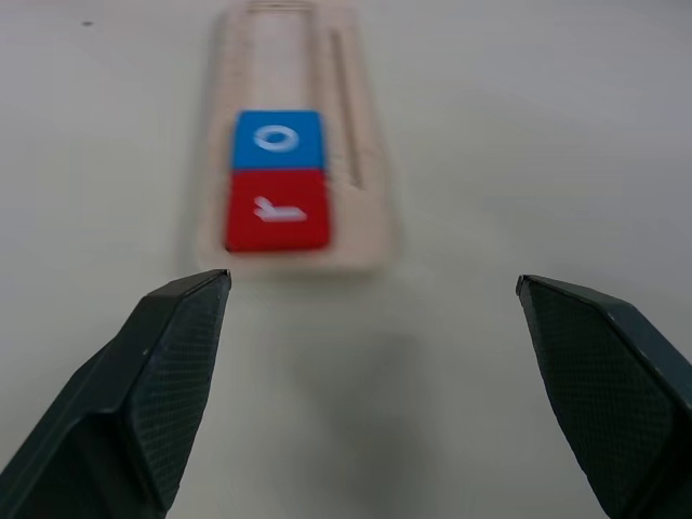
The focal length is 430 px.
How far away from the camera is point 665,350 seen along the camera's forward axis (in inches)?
2.47

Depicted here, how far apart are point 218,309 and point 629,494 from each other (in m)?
0.081

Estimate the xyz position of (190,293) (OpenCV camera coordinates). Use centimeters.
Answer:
(-2.8, 0.5, 7.6)

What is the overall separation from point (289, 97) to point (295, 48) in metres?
0.039

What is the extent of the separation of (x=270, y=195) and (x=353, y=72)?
0.288 ft

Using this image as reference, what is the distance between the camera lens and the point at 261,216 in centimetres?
13.0

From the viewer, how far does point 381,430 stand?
109 millimetres

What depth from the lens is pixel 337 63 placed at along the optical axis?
0.631ft

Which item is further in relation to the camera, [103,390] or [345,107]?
[345,107]

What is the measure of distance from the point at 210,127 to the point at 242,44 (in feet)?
0.200

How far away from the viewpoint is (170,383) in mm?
66

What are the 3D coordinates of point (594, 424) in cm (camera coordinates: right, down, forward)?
(4.3, 2.8, 7.3)

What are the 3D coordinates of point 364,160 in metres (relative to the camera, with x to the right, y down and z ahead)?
(0.007, -0.039, 0.157)

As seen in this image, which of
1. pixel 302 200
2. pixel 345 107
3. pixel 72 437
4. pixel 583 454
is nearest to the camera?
pixel 72 437

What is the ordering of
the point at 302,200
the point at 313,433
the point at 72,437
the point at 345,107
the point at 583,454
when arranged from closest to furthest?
the point at 72,437 → the point at 583,454 → the point at 313,433 → the point at 302,200 → the point at 345,107

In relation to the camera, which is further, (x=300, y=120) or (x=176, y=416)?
(x=300, y=120)

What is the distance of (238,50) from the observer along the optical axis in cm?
19.6

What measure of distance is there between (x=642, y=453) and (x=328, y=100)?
0.160 m

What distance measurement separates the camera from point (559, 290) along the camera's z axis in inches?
3.33

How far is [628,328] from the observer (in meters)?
0.066

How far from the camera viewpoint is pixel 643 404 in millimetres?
60

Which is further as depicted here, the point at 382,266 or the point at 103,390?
the point at 382,266
